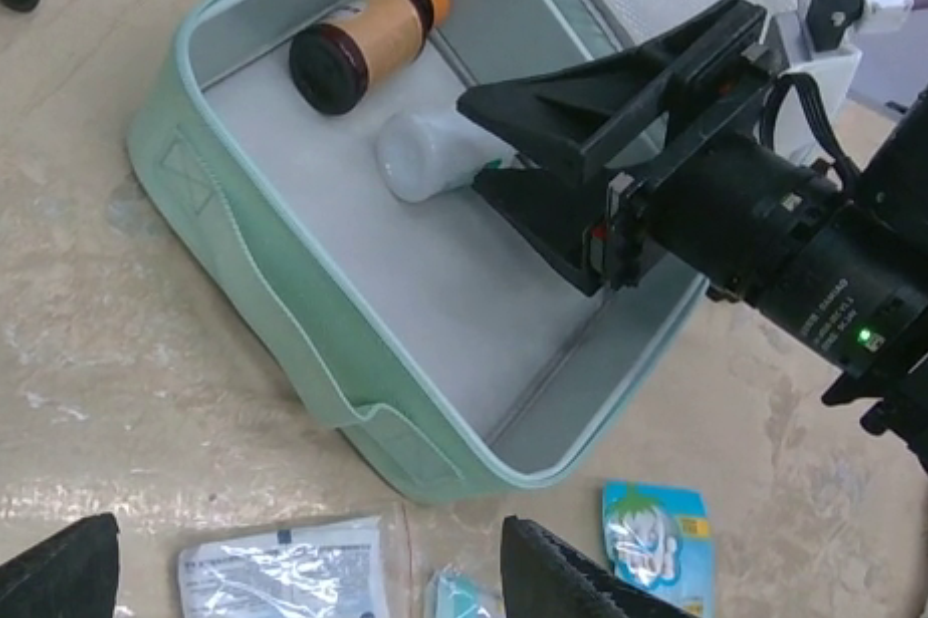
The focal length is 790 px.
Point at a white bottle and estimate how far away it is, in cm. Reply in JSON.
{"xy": [422, 149], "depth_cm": 39.6}
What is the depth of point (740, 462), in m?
0.530
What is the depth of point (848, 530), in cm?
57.1
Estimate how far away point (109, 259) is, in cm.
35.4
